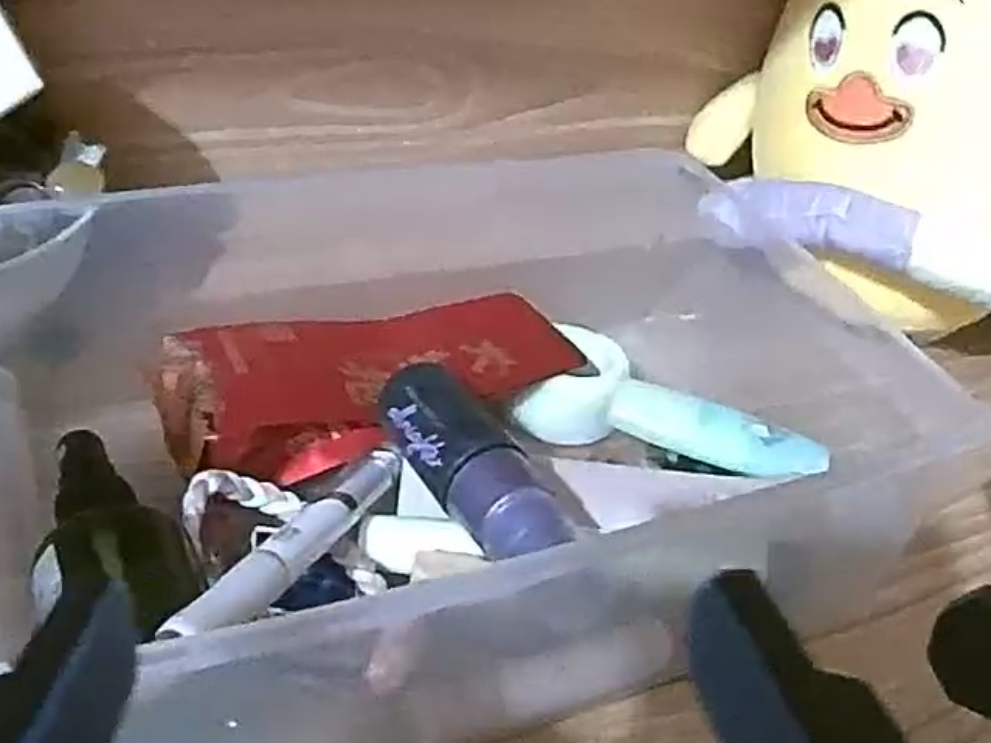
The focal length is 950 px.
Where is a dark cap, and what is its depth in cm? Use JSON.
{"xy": [487, 464], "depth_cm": 22.9}
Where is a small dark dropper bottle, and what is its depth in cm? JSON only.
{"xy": [107, 526], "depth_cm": 22.3}
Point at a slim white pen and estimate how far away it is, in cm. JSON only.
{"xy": [286, 557], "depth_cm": 20.7}
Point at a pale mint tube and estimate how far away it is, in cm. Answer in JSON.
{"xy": [704, 433], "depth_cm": 27.5}
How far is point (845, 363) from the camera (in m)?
0.271
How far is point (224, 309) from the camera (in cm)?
29.7
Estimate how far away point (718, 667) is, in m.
0.102
